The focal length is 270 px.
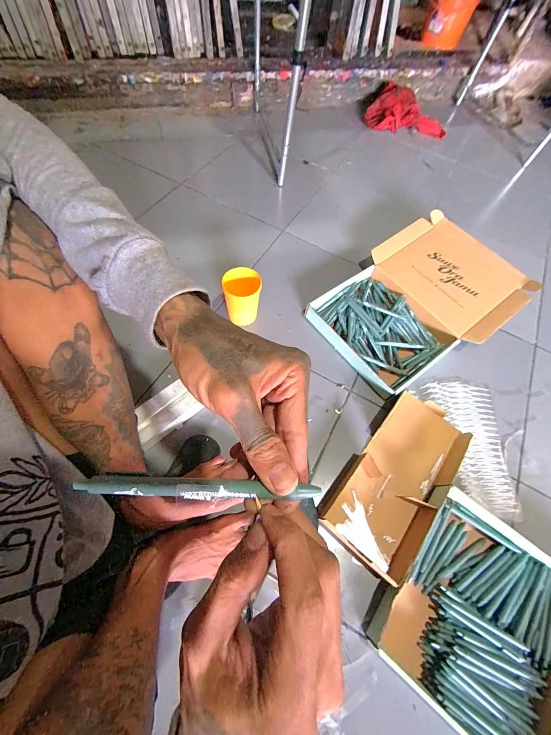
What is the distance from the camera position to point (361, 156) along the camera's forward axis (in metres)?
1.071

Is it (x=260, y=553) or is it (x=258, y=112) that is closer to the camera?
(x=260, y=553)

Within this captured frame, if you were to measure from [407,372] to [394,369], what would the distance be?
0.036 meters

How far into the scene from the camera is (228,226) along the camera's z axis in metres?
0.874

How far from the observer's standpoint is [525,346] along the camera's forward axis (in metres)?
0.743

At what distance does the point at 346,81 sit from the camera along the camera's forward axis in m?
1.152

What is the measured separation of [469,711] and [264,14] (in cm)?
228.3

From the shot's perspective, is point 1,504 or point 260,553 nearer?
point 260,553

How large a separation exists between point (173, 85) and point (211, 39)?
237 millimetres

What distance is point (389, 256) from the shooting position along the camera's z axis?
2.563ft

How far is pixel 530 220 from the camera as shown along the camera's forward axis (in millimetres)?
1024

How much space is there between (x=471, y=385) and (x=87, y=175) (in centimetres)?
81.3

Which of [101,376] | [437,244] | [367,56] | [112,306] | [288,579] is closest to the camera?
[288,579]

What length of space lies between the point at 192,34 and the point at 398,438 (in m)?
1.563

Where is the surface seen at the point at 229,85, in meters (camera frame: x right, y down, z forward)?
(-0.179, -1.097, 1.067)

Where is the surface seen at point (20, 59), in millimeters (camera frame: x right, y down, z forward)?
(-850, -1028, 915)

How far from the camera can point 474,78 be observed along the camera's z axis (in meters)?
1.207

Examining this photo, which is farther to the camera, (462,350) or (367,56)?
(367,56)

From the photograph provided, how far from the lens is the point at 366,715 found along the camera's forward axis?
0.419 meters

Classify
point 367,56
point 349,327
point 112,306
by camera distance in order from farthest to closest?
point 367,56 > point 349,327 > point 112,306

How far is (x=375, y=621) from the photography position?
1.512ft

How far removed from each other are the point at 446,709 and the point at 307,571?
539 millimetres

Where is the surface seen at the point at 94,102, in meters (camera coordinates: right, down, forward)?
(-0.683, -1.002, 1.038)
